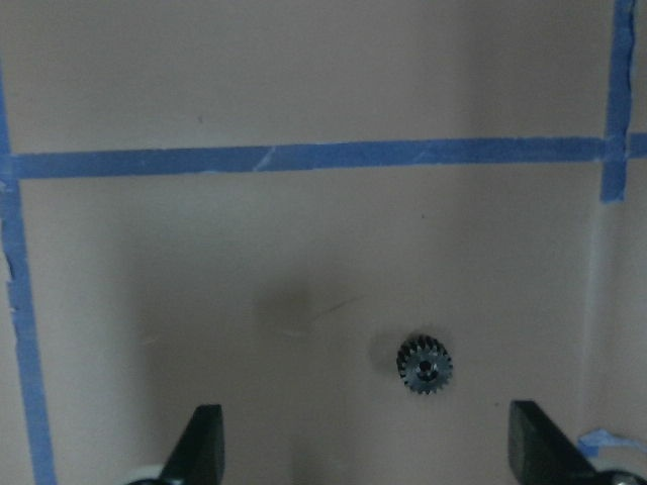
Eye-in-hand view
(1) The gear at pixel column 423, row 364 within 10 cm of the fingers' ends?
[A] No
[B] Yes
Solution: [B]
